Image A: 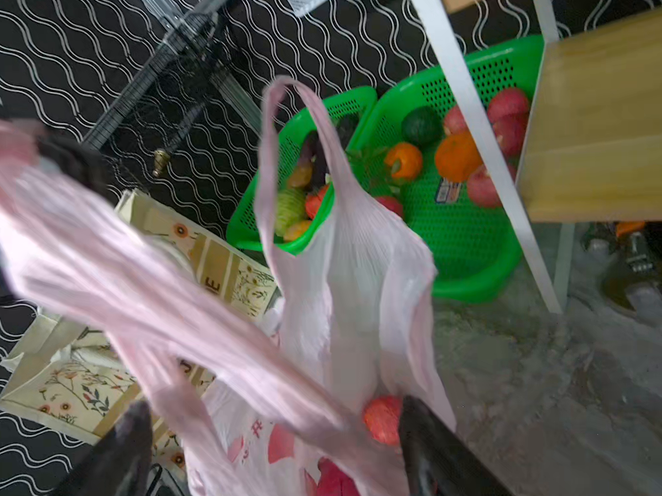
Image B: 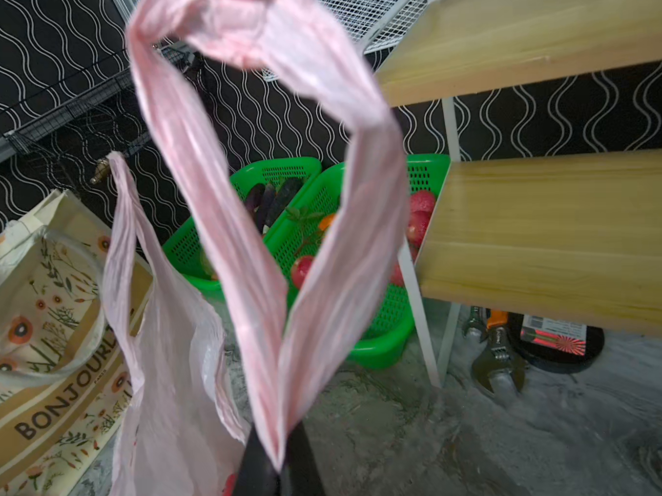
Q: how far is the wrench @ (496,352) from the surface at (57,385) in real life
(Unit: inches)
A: 21.3 inches
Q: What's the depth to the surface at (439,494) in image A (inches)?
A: 3.3 inches
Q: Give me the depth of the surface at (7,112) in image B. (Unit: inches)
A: 18.6 inches
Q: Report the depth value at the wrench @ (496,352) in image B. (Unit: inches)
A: 16.5 inches
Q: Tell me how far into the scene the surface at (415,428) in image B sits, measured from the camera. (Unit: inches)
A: 15.4 inches
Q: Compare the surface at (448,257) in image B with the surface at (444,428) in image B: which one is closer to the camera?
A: the surface at (448,257) in image B
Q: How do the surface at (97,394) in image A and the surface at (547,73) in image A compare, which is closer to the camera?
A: the surface at (547,73) in image A
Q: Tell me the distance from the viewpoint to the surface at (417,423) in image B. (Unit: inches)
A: 15.5 inches
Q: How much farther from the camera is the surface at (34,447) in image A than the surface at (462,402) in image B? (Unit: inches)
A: 4.9 inches
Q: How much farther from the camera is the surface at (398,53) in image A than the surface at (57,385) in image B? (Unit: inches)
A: 8.7 inches
